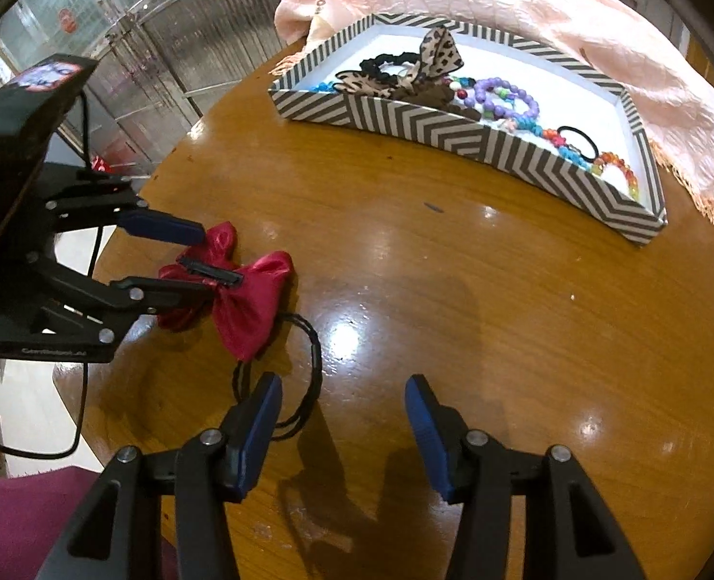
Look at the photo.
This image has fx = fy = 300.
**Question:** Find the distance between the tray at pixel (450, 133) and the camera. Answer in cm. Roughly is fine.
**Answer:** 17

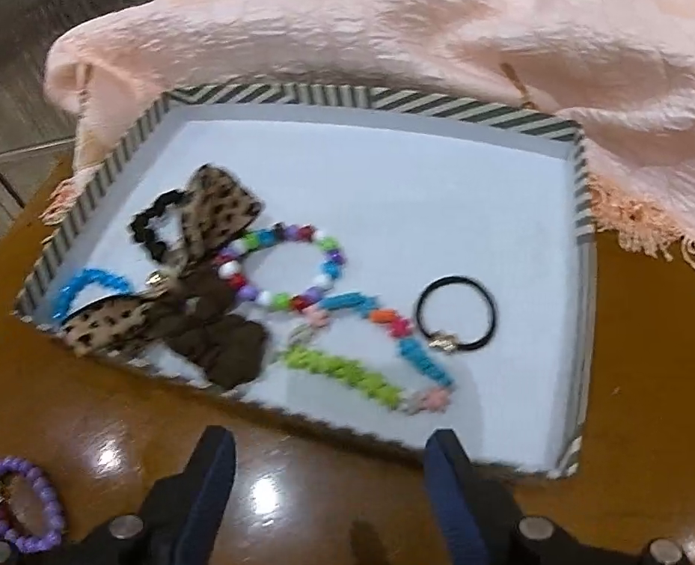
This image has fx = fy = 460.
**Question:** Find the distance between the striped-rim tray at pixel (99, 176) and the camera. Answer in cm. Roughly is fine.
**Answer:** 30

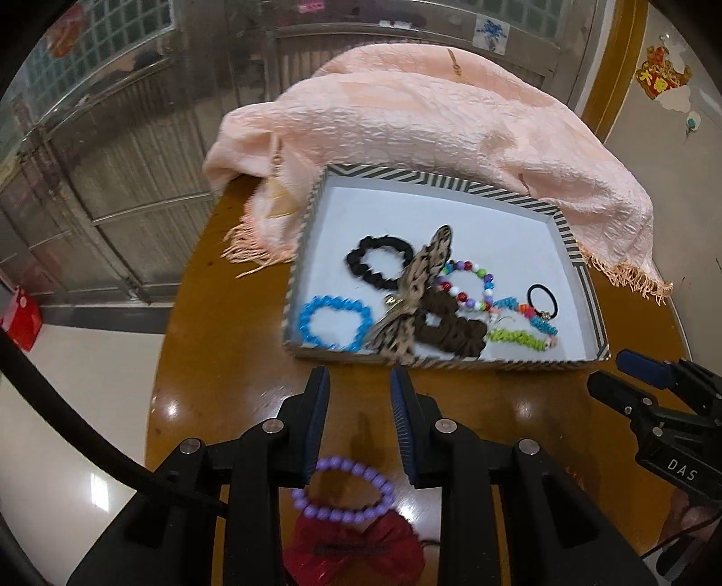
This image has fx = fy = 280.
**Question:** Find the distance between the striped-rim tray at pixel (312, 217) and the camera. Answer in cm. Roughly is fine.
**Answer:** 27

